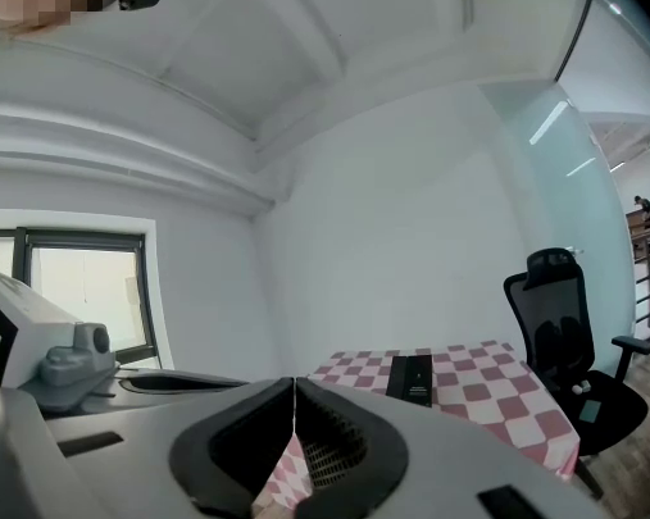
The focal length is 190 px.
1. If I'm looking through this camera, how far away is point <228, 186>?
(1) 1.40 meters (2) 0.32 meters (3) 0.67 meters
(1)
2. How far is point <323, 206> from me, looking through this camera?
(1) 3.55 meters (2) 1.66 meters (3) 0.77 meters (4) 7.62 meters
(2)
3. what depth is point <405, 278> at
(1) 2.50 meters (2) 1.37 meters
(2)
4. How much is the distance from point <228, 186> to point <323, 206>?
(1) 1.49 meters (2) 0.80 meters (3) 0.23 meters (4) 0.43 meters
(2)
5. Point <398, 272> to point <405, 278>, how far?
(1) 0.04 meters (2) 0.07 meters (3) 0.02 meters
(2)
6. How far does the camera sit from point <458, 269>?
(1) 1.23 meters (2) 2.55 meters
(1)
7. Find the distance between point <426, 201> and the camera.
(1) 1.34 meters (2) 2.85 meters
(1)
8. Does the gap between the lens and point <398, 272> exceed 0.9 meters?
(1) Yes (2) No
(1)
